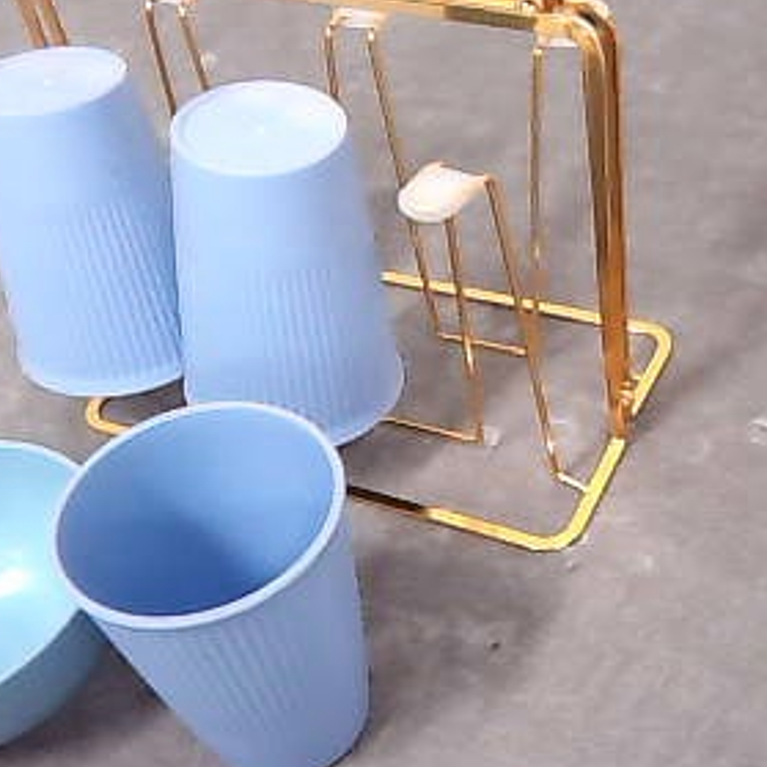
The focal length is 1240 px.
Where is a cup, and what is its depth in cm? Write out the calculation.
Pixel: (64, 147)
Endpoints: (45, 47), (120, 394)
Size in pixels = sqrt((120 - 45)**2 + (394 - 47)**2) = 355 px
Actual size ~ 12.4 cm
Depth = focal length * actual size / size in pixels = 1240 * 12.4 / 355 = 43.3 cm
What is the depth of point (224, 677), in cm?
34.1
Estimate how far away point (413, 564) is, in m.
0.46
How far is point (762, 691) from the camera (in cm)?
40.5
